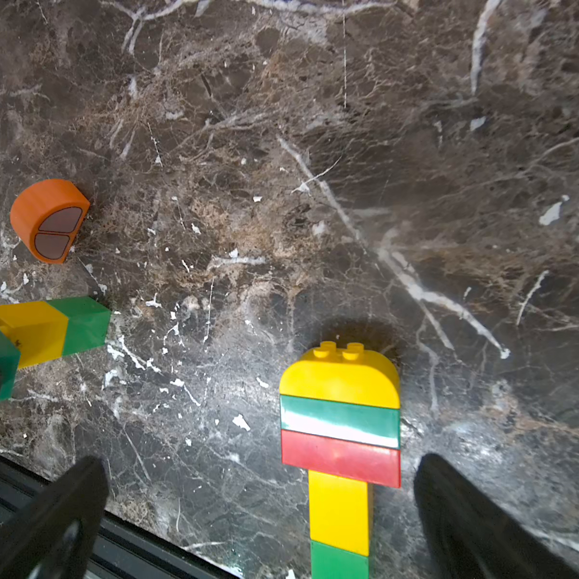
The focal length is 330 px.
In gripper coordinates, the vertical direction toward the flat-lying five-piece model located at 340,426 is down.
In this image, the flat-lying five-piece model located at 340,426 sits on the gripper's right.
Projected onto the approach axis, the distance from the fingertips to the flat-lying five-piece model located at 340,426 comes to 61 millimeters.
